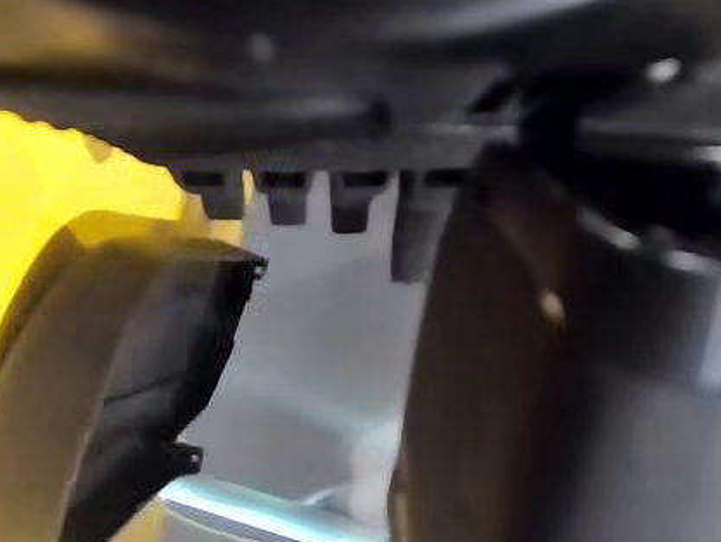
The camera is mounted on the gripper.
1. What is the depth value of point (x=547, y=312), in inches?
1.8 inches
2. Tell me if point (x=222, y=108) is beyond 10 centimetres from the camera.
No
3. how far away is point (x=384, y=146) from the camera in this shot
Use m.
0.067 metres
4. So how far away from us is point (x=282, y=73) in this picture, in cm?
5.0 centimetres
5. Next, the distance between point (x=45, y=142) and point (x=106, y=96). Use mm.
130 millimetres
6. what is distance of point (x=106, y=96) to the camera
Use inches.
2.1 inches
